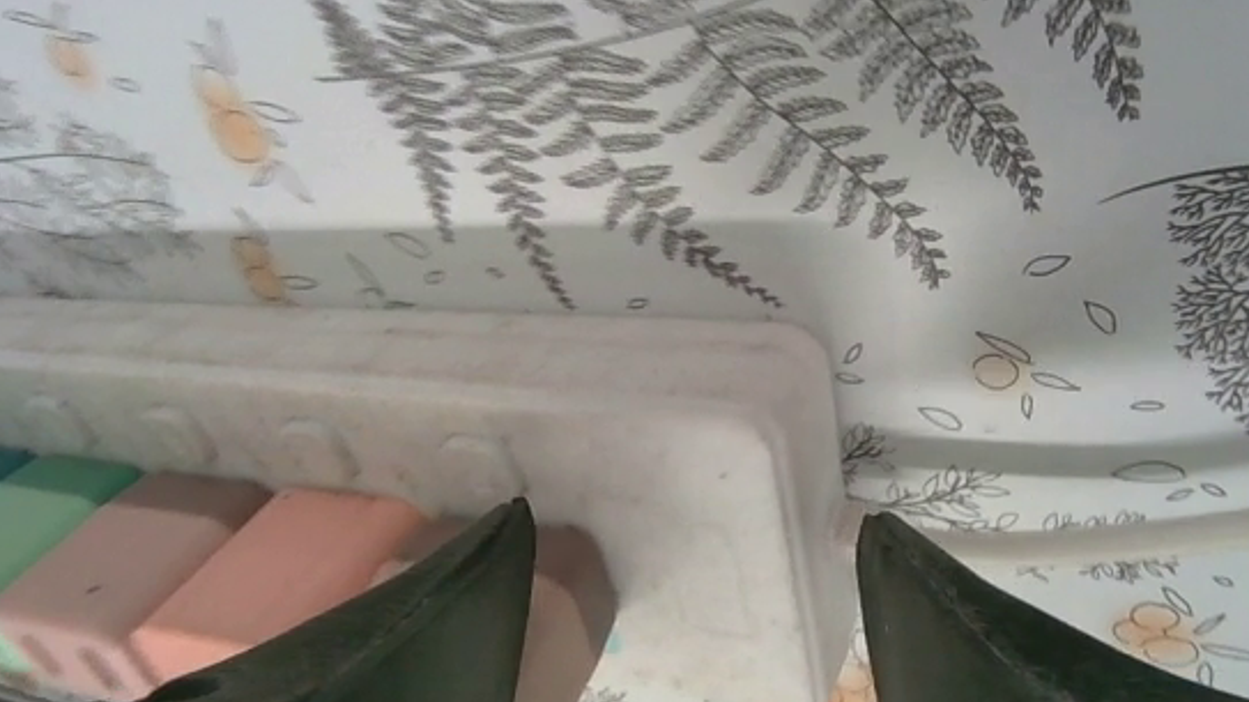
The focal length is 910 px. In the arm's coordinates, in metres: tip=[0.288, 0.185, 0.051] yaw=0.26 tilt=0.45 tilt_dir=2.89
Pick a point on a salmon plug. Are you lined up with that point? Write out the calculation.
Salmon plug: pixel (274, 576)
Where the gripper would land: (706, 504)
Gap right in the picture ≈ -0.079 m
Gap up in the picture ≈ -0.025 m
Picture right, in the arm's axes = (cos(yaw), sin(yaw)) = (cos(0.26), sin(0.26)) = (0.966, 0.257)
Picture up, in the arm's axes = (-sin(yaw), cos(yaw)) = (-0.257, 0.966)
Move = gap right * picture right + gap up * picture up = -0.079 * (0.966, 0.257) + (-0.025) * (-0.257, 0.966) = (-0.070, -0.044) m
Goal = tip + move = (0.288, 0.185) + (-0.070, -0.044) = (0.218, 0.141) m
Length of the move = sqrt((-0.070)^2 + (-0.044)^2) = 0.083 m
Lined up (within 0.02 m)? 0.083 >= 0.02, so no
